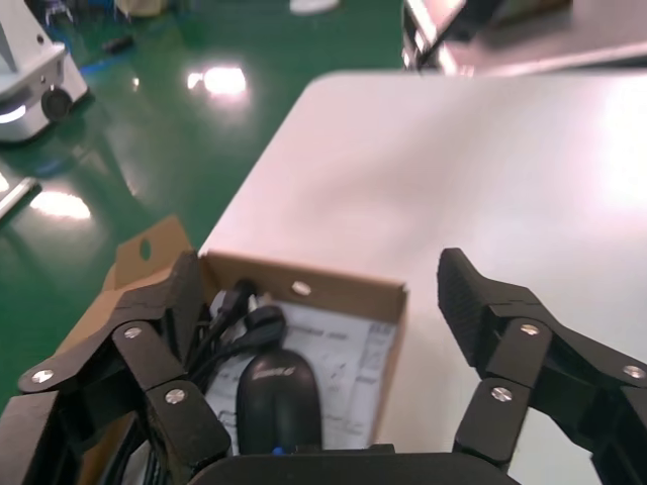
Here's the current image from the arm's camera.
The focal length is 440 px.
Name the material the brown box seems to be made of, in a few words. Brown cardboard
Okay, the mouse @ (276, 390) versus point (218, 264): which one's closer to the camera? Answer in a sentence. Of the mouse @ (276, 390) and point (218, 264), the one in front from the camera's view is the mouse @ (276, 390).
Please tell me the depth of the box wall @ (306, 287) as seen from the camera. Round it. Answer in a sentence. The camera depth at the box wall @ (306, 287) is 15 in.
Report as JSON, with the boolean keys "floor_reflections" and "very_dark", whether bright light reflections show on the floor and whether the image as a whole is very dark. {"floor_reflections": true, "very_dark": false}
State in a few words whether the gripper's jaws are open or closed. Open, spread wide apart
